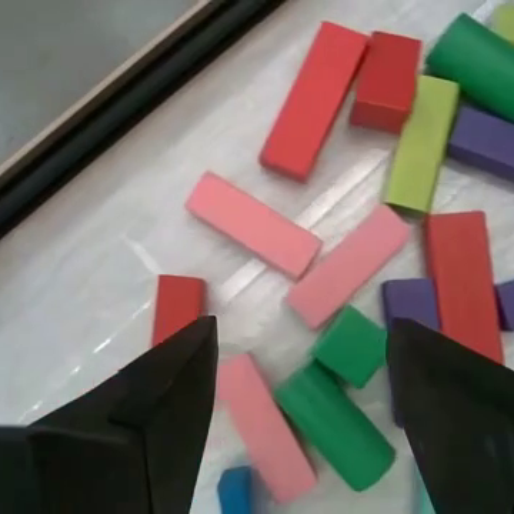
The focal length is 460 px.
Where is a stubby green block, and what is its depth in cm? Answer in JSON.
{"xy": [353, 346], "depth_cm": 22.3}
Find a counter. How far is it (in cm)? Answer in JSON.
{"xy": [70, 284], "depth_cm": 27.2}
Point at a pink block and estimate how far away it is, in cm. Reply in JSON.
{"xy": [253, 223], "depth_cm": 25.1}
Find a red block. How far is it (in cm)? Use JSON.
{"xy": [314, 100], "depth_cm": 25.8}
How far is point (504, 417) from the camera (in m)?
0.06
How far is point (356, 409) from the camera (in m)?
0.23
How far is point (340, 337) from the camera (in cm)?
22.4
